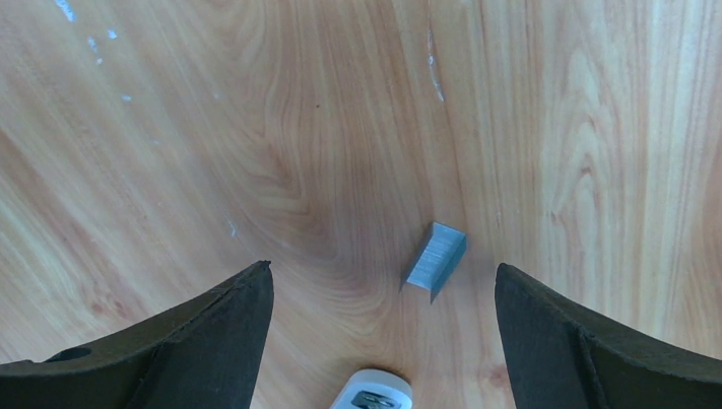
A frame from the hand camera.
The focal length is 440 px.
how about point [161, 202], is it farther than 100 millimeters from the camera
(Y/N)

Y

From the camera's point of view, is point [455, 148] or point [323, 384] farther away?

point [323, 384]

closest to cam between point [566, 125] and point [464, 272]?

point [566, 125]

camera to point [276, 6] distance pls

116 millimeters

